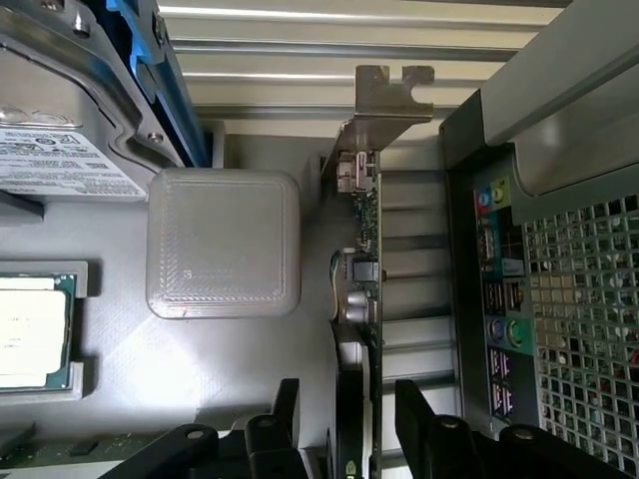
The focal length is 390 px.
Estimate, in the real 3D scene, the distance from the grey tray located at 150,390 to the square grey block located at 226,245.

Approximately 16.0 cm.

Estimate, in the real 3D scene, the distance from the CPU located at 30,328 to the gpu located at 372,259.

Approximately 16.0 cm.

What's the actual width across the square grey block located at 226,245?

2.8 cm wide.

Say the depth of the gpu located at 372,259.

About 13.8 cm.

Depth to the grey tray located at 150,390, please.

Around 19.6 cm.

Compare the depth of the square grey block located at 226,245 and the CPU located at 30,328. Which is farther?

the CPU

